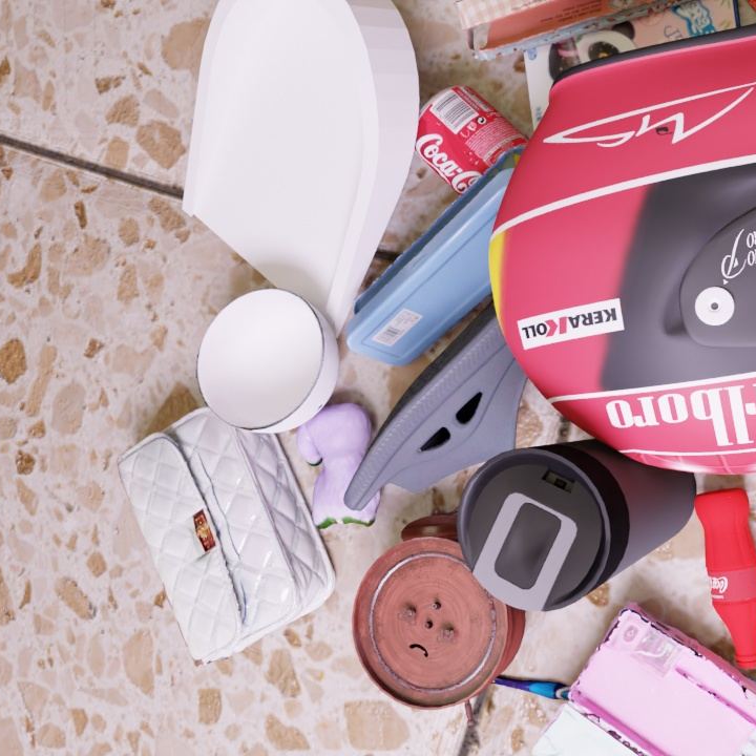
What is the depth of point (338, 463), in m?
0.754
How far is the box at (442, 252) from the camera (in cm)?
70.2
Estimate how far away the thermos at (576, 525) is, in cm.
58.5
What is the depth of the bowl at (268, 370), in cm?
76.7
